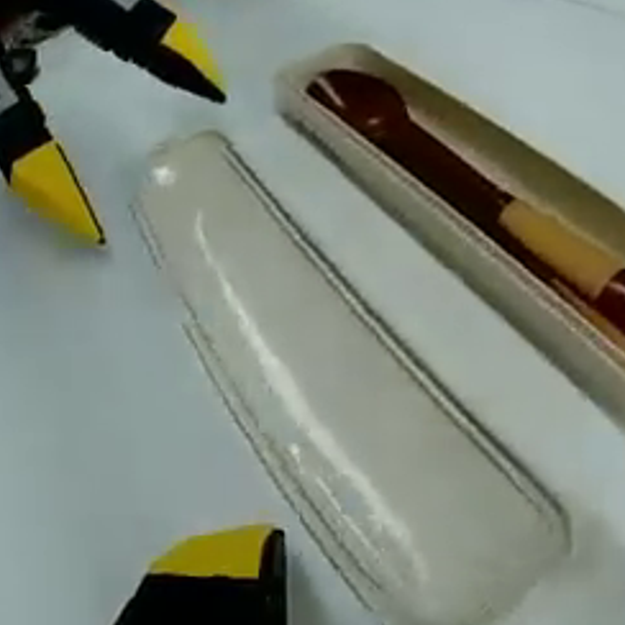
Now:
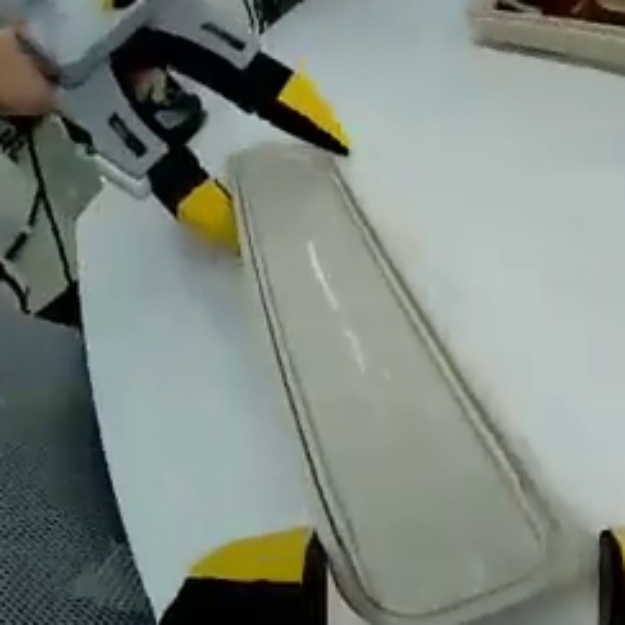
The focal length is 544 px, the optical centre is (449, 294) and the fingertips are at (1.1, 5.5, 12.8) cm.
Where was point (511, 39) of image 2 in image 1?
[304, 121]
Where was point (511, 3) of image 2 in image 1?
[323, 86]
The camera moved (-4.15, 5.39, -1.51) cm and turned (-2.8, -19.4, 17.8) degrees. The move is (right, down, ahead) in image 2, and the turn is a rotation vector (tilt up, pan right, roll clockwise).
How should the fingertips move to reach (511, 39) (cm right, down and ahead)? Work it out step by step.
Match in image 1: (304, 121)
Lens distortion: too large to triangulate
Depth by eye ≈ 26.6 cm
Right of the camera ≈ 3.3 cm
Down from the camera ≈ -13.6 cm
From the fingertips = (right, down, depth) - fingertips = (3.3, -13.6, 26.6) - (1.1, 5.5, 12.8) = (2.2, -19.1, 13.8) cm
Between the fingers? no
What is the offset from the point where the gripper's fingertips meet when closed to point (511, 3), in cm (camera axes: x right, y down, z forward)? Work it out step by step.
Match in image 1: (323, 86)
Lens distortion: too large to triangulate
Depth by eye ≈ 26.3 cm
Right of the camera ≈ 3.3 cm
Down from the camera ≈ -15.7 cm
From the fingertips = (right, down, depth) - fingertips = (3.3, -15.7, 26.3) - (1.1, 5.5, 12.8) = (2.2, -21.2, 13.5) cm
Between the fingers? no
